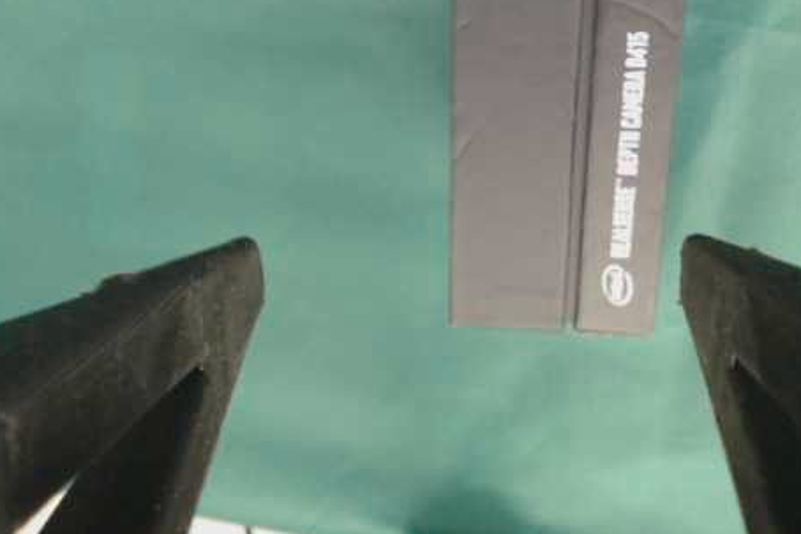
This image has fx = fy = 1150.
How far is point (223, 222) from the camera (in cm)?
39.5
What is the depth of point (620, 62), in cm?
27.0
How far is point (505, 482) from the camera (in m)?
0.426
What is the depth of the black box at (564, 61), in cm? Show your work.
Real span ~ 5.4 cm
Endpoints: (454, 60), (681, 63)
Apparent span = sqrt((681 - 454)**2 + (63 - 60)**2) = 227 px
Depth = focal length * real span / apparent span = 1150 * 5.4 / 227 = 27.4 cm
